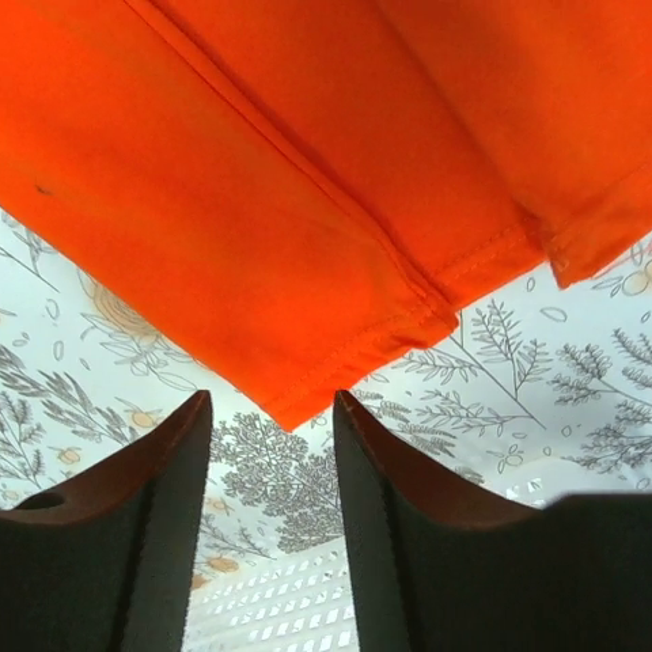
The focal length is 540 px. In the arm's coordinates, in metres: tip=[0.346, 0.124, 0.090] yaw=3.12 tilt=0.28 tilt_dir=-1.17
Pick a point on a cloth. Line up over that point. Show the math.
Cloth: at (310, 207)
Where the gripper would land: (296, 270)
Offset right in the picture ≈ 0.005 m
Offset up in the picture ≈ 0.027 m
Picture right, in the arm's axes = (cos(yaw), sin(yaw)) = (cos(3.12), sin(3.12)) = (-1.000, 0.022)
Picture up, in the arm's axes = (-sin(yaw), cos(yaw)) = (-0.022, -1.000)
Move = offset right * picture right + offset up * picture up = 0.005 * (-1.000, 0.022) + 0.027 * (-0.022, -1.000) = (-0.006, -0.027) m
Goal = tip + move = (0.346, 0.124) + (-0.006, -0.027) = (0.340, 0.097) m
Distance to move = sqrt((-0.006)^2 + (-0.027)^2) = 0.028 m
Already lined up (within 0.02 m)? 0.028 >= 0.02, so no
